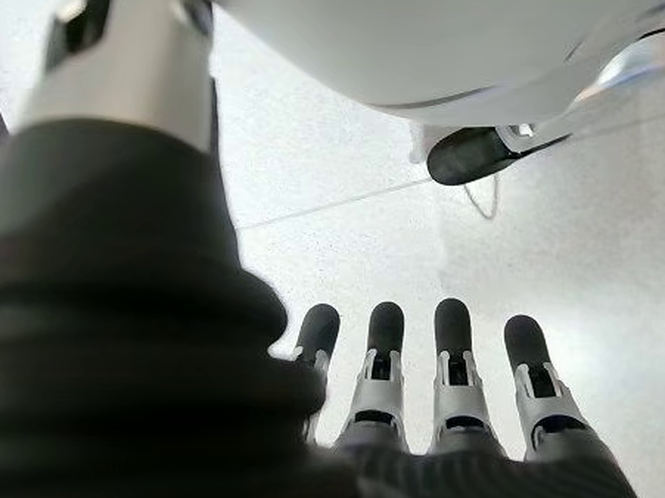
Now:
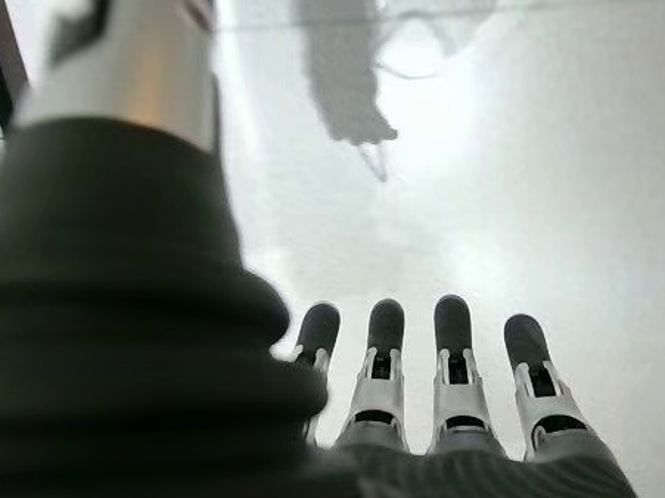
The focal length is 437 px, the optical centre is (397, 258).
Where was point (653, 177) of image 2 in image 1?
[613, 291]
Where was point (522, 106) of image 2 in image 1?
[464, 248]
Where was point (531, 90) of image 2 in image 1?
[469, 234]
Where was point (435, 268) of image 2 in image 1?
[420, 397]
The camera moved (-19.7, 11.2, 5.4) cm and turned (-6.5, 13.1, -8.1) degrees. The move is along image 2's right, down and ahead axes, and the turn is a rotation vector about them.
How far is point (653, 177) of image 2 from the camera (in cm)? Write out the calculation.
In image 1: (613, 291)
Lens distortion: small
Without the rotation = (613, 291) rotated by (6.5, -13.1, 8.1) degrees = (496, 262)
Disparity in x = 496 - 653 = -157 px
Pixels from centre = 496 - 397 = 99 px
Depth = (focal length * move right - pixels from centre * move ahead) / disparity = (437 * (-19.7) - 99 * 5.4) / (-157) = (-8608.9 - 534.6) / (-157) = -9143.5 / (-157) = 58.2 cm
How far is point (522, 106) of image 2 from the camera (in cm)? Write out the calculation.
In image 1: (464, 248)
Lens distortion: small
Without the rotation = (464, 248) rotated by (6.5, -13.1, 8.1) degrees = (368, 201)
Disparity in x = 368 - 522 = -154 px
Pixels from centre = 368 - 397 = -29 px
Depth = (focal length * move right - pixels from centre * move ahead) / disparity = (437 * (-19.7) - (-29) * 5.4) / (-154) = (-8608.9 - (-156.6)) / (-154) = -8452.3 / (-154) = 54.9 cm
